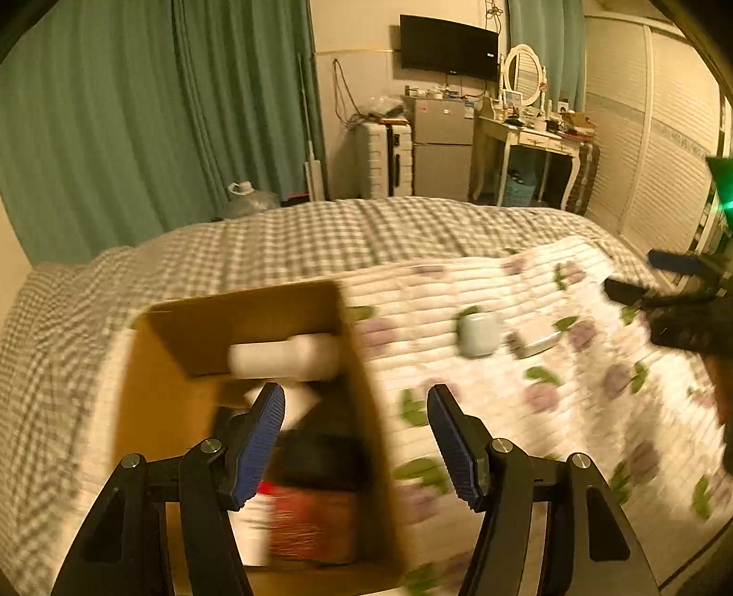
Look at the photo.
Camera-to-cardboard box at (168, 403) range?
about 0.204 m

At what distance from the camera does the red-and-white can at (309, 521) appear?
about 0.173 m

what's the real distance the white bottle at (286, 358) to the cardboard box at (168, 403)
about 0.123 m

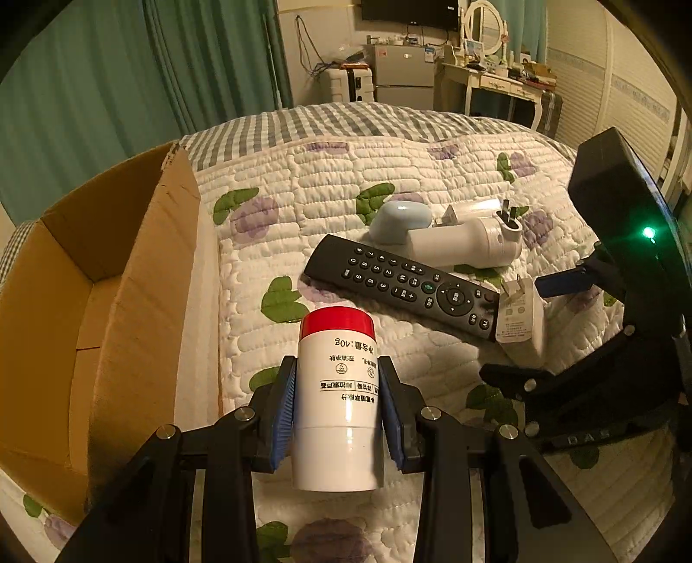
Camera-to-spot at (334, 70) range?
about 1.101 m

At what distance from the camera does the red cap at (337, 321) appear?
about 0.105 m

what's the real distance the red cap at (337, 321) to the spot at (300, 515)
about 0.109 m

